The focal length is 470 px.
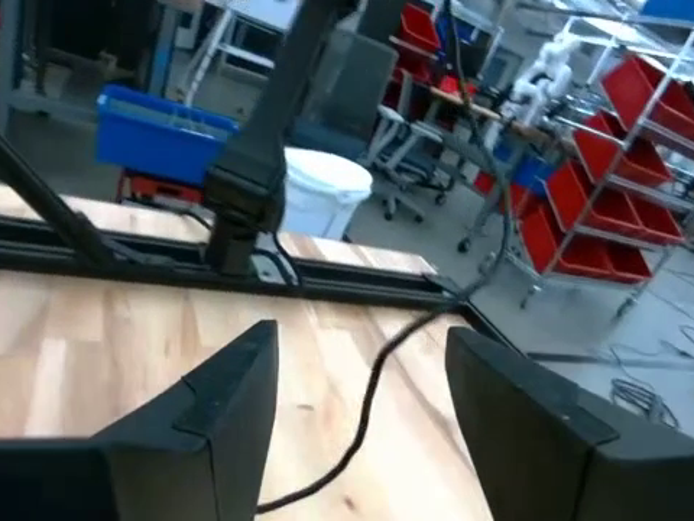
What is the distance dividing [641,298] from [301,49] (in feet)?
14.843

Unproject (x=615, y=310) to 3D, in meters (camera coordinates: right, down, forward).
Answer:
(2.031, 0.380, 3.648)

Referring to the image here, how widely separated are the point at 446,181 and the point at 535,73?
1.431 meters

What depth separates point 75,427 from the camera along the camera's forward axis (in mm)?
310

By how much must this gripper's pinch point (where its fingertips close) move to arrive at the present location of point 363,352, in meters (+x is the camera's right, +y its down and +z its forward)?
(0.013, 0.084, 0.415)

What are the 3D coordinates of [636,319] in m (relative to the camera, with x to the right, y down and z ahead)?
(2.208, 0.448, 3.673)

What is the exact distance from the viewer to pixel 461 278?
306.3cm

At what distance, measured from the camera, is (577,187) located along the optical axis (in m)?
2.905

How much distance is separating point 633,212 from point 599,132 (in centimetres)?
65.4

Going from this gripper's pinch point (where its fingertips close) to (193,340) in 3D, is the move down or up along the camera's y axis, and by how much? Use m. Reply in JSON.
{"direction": "down", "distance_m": 0.057}

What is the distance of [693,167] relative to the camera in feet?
10.762

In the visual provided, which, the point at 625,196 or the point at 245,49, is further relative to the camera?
the point at 245,49

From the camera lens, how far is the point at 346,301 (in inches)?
23.83

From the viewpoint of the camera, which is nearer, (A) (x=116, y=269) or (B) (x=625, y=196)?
(A) (x=116, y=269)

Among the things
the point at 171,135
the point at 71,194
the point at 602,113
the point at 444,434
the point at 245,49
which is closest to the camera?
the point at 444,434

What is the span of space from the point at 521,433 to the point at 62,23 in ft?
10.984

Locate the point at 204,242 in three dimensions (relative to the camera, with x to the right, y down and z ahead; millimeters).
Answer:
(-174, -22, 560)

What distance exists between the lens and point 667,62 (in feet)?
9.113

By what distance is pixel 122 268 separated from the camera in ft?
1.518

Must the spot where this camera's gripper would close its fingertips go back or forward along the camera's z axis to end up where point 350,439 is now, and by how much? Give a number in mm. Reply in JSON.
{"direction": "forward", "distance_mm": 293}

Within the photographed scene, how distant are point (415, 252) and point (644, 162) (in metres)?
1.434

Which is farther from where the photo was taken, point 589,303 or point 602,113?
point 589,303

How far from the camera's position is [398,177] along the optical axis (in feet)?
12.036

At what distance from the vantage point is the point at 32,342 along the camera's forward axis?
35.8 centimetres

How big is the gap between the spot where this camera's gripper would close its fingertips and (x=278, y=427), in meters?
0.303

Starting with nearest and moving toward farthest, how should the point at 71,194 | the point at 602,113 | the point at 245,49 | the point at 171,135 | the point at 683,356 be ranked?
1. the point at 171,135
2. the point at 71,194
3. the point at 602,113
4. the point at 683,356
5. the point at 245,49

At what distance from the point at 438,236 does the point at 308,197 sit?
7.052 feet
